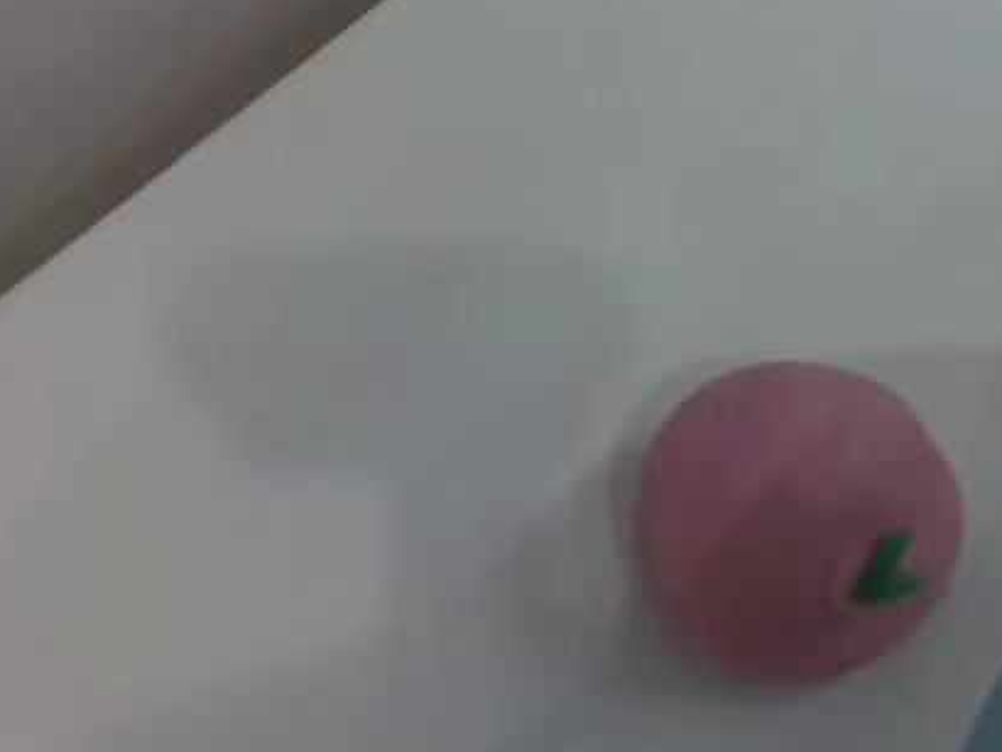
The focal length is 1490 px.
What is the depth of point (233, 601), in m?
0.322
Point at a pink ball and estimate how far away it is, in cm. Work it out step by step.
Position in the image: (799, 498)
Opposite edges: (703, 387), (883, 650)
Apparent size = sqrt((883 - 703)^2 + (650 - 387)^2) = 319 px
Real size: about 6.1 cm
Distance from the camera = focal length * real size / apparent size = 1490 * 6.1 / 319 = 28.5 cm
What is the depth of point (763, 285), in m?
0.347
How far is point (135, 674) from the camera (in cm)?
31.6
